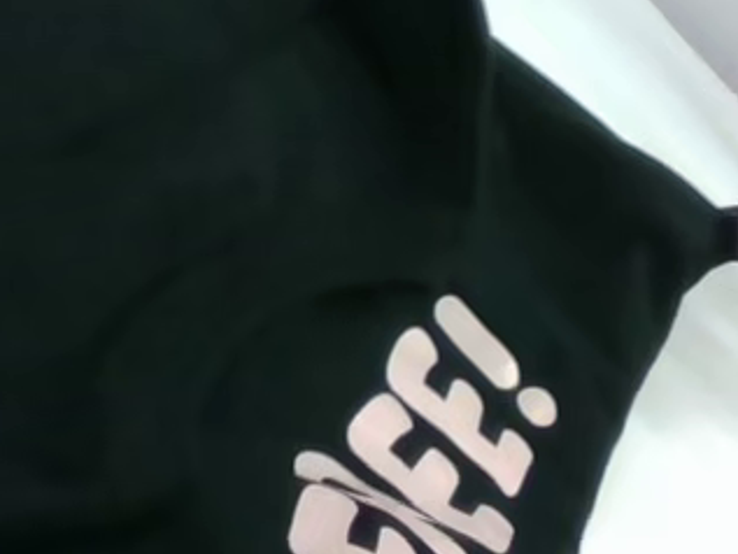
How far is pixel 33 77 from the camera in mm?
406

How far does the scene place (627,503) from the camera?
49.2 cm

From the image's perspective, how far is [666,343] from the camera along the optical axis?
584mm

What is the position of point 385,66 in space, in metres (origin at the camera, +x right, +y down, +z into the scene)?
(0.006, -0.078, 0.524)

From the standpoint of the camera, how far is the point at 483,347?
1.609 feet

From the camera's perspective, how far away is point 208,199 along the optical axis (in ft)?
1.403

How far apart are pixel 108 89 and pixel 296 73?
0.093 metres

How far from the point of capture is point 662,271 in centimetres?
56.3

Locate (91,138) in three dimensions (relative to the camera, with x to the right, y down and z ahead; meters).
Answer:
(-0.081, -0.041, 0.411)

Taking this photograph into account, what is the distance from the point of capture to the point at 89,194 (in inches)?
15.64

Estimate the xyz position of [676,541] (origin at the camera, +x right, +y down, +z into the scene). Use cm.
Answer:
(10.3, 8.9, 49.6)

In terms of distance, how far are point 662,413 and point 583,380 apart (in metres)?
0.046

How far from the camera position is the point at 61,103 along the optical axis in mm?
410

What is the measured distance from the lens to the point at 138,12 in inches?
17.98
